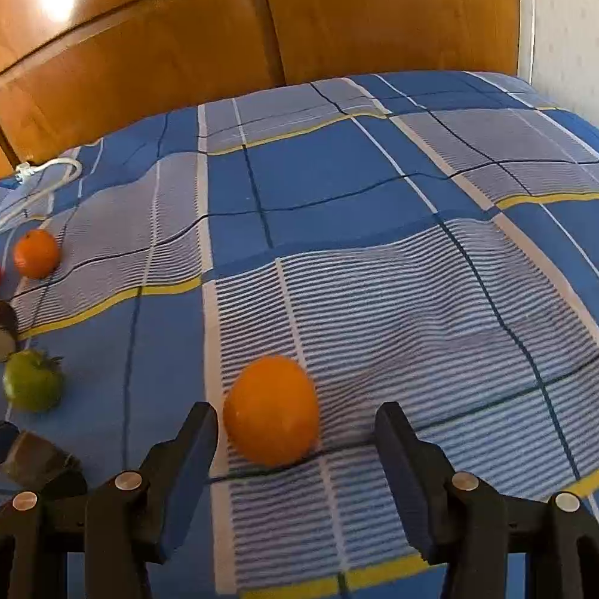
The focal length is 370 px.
For the green tomato seen at (x=33, y=380) to come late in a sideways sweep across the picture, which side should the sweep start on, left or right?
[1] right
[2] left
[1]

If a robot that mixes up left and right were told to grab the one on the right in this view, which of the green tomato seen at (x=33, y=380) or the orange seen at (x=272, y=410) would it grab?
[1] the green tomato
[2] the orange
[1]

